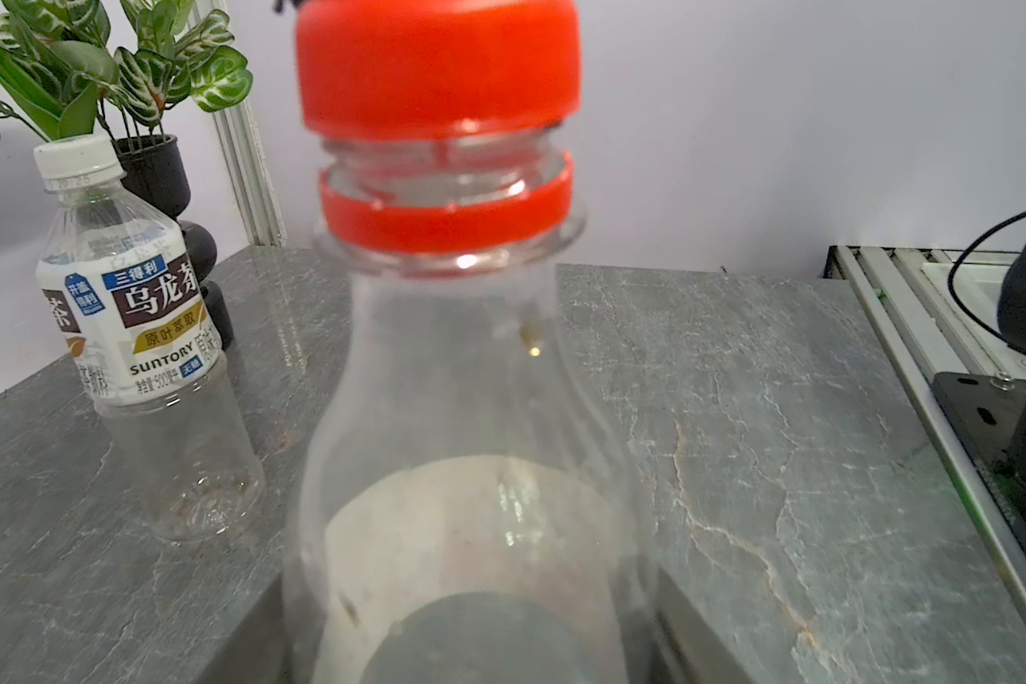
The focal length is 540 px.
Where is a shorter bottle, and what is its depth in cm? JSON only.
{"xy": [114, 269], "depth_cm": 24.0}
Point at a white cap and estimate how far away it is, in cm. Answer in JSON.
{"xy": [76, 161], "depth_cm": 23.5}
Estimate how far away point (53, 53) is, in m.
0.34
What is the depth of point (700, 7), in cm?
51.0
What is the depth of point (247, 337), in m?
0.52
